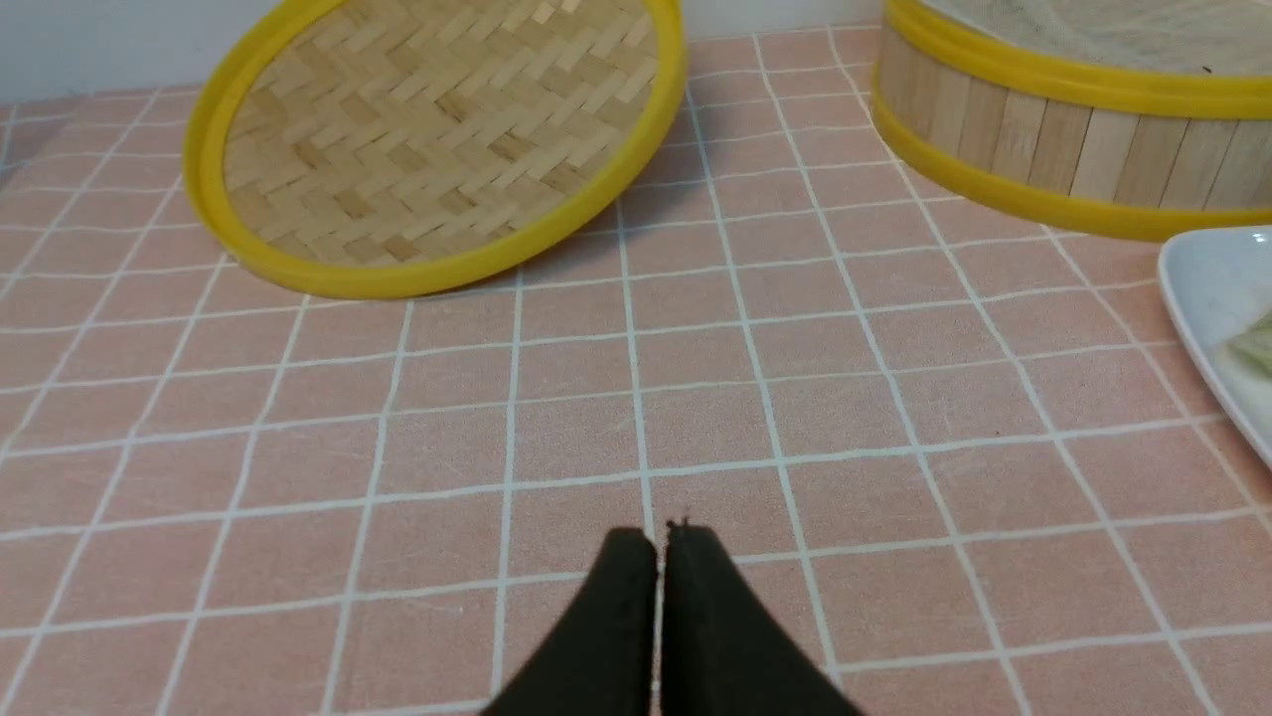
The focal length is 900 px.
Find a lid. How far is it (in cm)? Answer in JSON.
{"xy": [437, 140], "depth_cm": 40.3}
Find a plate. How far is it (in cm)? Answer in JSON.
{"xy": [1208, 287], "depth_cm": 35.8}
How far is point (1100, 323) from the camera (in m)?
0.366
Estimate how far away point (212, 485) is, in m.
0.304
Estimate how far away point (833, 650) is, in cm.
25.5
